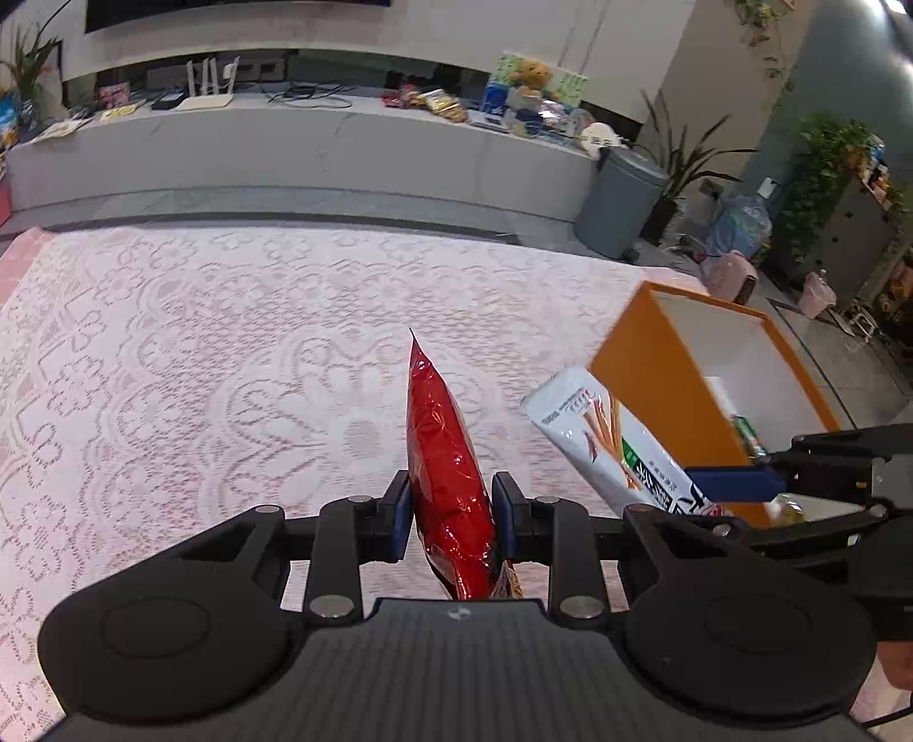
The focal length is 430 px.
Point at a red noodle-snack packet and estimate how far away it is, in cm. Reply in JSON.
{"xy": [451, 503], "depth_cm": 11.5}
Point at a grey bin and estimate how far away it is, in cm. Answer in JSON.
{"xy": [629, 184], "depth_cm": 128.9}
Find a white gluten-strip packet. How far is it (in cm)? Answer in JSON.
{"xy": [606, 444], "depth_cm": 17.5}
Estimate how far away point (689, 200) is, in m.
1.849
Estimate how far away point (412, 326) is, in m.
0.397
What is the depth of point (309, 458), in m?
0.284
